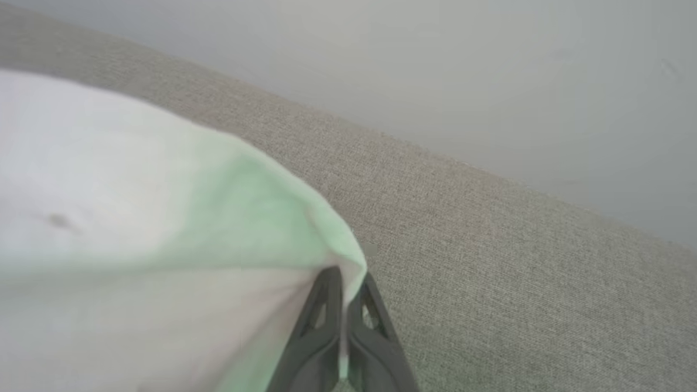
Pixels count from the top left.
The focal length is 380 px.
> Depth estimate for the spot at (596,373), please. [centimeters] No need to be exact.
Around 18 cm.
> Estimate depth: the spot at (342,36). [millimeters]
Around 337 mm.
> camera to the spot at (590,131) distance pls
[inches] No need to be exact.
Around 13 in.
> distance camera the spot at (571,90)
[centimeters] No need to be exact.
Around 31 cm.
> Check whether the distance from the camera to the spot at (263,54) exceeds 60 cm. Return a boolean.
False
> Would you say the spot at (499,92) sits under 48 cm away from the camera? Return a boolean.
True
